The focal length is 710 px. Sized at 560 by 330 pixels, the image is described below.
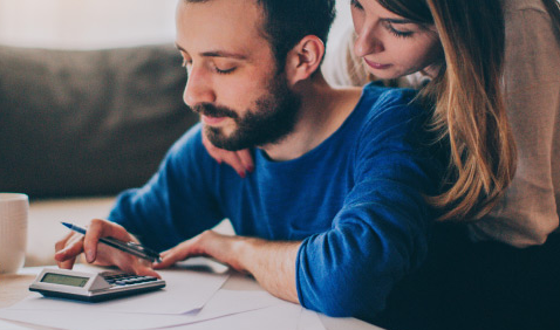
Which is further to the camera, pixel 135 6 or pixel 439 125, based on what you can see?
pixel 135 6

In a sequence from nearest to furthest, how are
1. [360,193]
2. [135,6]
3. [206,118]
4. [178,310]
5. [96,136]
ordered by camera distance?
[178,310]
[360,193]
[206,118]
[96,136]
[135,6]

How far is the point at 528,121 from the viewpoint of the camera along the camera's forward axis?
111 cm

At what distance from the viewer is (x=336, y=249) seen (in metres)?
0.92

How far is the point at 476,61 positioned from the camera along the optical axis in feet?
3.45

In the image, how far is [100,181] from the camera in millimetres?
2206

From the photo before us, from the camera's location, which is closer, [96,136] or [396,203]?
[396,203]

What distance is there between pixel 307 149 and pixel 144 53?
1268 mm

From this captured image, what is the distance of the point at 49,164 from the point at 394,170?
1424mm

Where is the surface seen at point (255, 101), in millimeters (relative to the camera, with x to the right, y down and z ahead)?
(-40, -105, 1171)

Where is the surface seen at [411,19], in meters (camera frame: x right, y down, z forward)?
(0.21, -0.23, 1.13)

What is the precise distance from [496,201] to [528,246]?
5.9 inches

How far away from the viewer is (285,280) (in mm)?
921

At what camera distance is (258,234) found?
132 centimetres

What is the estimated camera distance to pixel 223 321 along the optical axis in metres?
0.78

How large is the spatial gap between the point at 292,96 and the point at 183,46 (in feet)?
0.71

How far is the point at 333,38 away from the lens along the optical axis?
9.78 ft

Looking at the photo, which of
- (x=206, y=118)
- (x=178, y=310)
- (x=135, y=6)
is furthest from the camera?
(x=135, y=6)

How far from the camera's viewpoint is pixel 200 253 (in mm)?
1117

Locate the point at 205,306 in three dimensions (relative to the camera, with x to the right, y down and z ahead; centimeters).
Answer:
(-9, 17, 85)

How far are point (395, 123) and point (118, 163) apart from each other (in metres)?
1.34

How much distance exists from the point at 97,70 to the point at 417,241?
1.60m

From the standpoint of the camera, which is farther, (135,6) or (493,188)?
(135,6)
